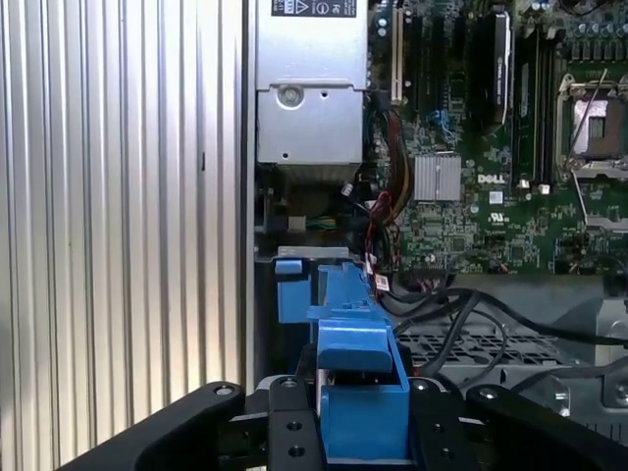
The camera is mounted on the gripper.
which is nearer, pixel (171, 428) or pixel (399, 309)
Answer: pixel (171, 428)
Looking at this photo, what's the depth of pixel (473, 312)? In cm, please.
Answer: approx. 39.4 centimeters
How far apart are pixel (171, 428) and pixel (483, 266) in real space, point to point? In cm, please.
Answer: approx. 35.5 centimeters
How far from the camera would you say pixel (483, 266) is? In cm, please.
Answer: approx. 38.1 centimeters
